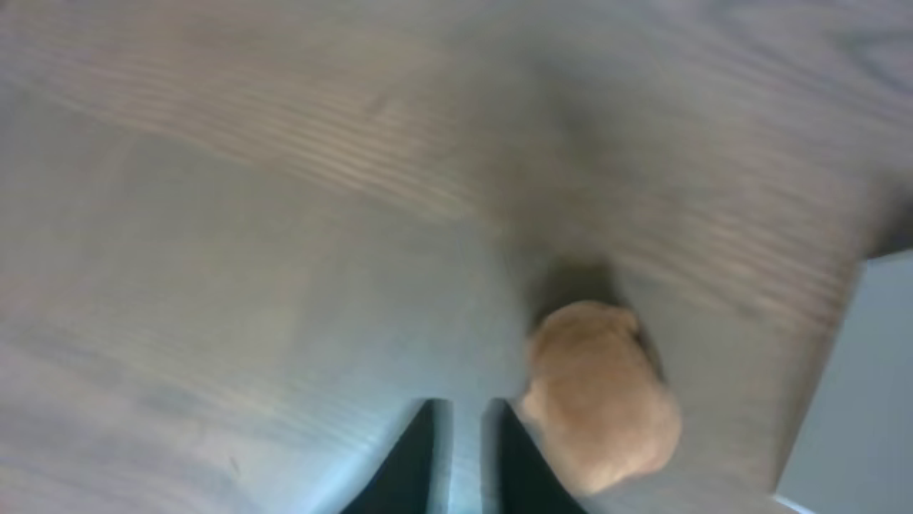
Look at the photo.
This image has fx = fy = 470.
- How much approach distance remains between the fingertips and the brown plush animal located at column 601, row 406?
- 118 millimeters
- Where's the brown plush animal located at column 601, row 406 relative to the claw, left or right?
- Right
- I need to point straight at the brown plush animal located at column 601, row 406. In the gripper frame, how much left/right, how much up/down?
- 77 millimeters right, then 109 millimeters down
